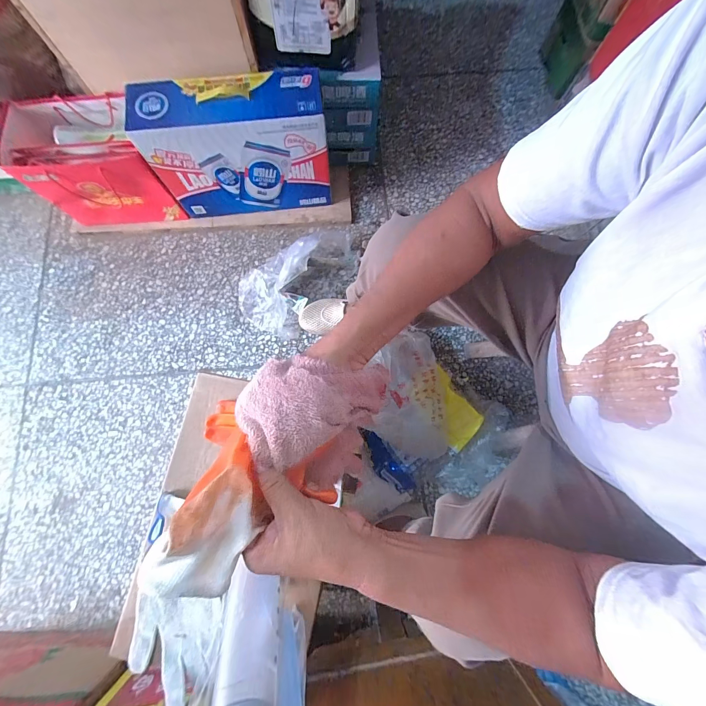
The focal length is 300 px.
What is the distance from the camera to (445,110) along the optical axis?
99.0 cm

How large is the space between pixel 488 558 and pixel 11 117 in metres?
1.262

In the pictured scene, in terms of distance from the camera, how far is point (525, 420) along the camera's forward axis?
30.30 inches

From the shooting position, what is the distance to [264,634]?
35.2 cm

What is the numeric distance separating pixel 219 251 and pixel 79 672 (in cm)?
96.1

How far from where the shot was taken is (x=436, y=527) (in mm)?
376

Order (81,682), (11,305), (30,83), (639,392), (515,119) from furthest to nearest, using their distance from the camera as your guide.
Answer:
1. (515,119)
2. (11,305)
3. (30,83)
4. (81,682)
5. (639,392)

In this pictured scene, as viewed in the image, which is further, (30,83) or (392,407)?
(30,83)

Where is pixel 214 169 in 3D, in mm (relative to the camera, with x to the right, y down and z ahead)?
(-335, -445, 726)

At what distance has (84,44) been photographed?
0.667 m

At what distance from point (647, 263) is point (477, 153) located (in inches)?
37.91

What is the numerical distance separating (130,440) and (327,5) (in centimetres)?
106.4

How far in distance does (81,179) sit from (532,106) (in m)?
1.360

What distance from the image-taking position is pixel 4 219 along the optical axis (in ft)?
3.041

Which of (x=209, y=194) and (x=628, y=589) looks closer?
(x=628, y=589)

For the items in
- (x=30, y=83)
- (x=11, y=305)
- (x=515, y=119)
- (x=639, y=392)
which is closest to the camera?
(x=639, y=392)

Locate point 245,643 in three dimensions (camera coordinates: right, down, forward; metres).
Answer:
(-0.120, 0.324, 0.334)

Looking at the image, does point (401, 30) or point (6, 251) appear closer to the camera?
point (6, 251)

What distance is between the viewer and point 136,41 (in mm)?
657

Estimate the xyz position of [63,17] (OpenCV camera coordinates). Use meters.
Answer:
(-0.601, -0.697, 0.622)

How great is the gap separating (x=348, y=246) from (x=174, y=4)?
22.09 inches

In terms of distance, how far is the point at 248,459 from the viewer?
0.234 m

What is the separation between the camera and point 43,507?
2.459 ft
